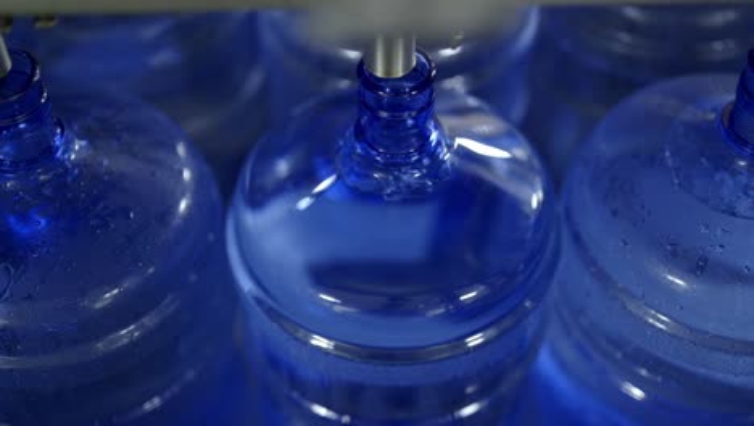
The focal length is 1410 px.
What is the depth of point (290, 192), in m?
1.158
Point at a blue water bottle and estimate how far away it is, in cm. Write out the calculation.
Location: (453, 60)
Edges: (266, 60), (527, 63)
Span in the image = √((527 - 266)² + (63 - 60)²) = 261 px
True span ≈ 26.5 cm
Distance from the camera = focal length · true span / span in the image = 1410 · 26.5 / 261 = 143.2 cm
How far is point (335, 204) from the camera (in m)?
1.139
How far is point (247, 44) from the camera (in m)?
1.498
